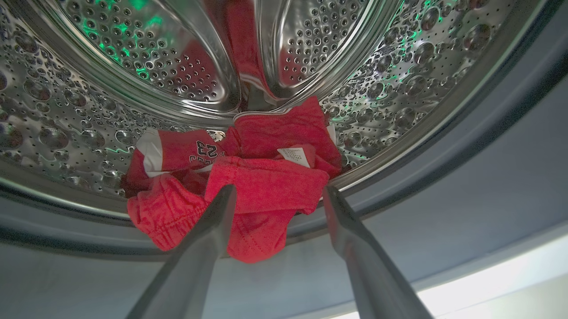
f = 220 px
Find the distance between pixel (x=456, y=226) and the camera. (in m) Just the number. 0.108
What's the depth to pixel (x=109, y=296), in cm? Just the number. 11.6
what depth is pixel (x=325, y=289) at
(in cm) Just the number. 13.3
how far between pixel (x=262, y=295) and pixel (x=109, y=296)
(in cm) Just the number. 8.7
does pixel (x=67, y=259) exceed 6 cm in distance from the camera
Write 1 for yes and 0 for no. 1
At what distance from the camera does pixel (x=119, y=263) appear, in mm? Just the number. 129
